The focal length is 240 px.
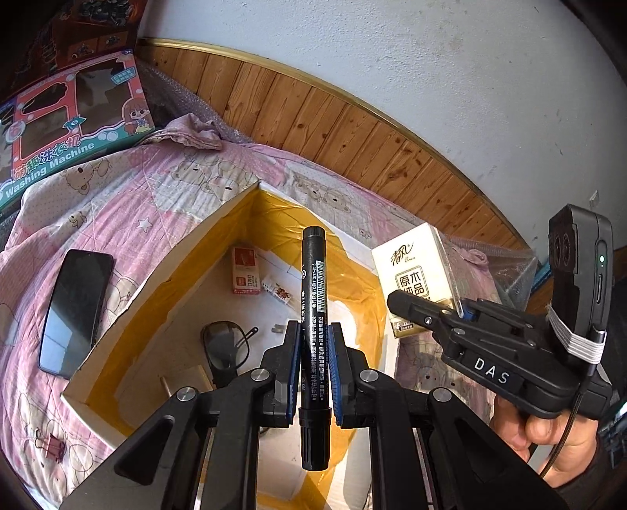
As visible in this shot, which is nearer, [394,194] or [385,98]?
[385,98]

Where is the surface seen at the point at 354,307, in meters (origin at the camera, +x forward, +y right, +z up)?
(0.370, 0.064, -0.065)

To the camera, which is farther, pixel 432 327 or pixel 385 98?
pixel 385 98

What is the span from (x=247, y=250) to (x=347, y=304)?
175mm

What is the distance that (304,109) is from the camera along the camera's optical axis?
1.635ft

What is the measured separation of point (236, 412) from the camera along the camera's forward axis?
0.061 meters

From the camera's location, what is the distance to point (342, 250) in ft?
1.026

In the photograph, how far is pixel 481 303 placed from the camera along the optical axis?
6.22 inches

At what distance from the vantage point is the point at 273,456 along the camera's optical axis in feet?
0.674

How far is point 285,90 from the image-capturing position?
0.459 m

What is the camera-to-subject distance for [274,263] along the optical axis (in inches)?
14.29

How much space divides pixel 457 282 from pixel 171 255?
73.7 cm

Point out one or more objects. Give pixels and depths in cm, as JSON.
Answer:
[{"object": "black marker", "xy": [312, 290], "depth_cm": 12.5}, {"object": "cardboard box", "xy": [129, 314], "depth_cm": 14.6}]

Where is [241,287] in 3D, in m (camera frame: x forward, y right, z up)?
(0.307, -0.095, -0.028)

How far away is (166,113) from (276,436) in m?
0.705

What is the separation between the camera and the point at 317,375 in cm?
10.7

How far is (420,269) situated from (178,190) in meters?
0.406

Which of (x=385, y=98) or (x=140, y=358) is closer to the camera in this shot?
(x=140, y=358)
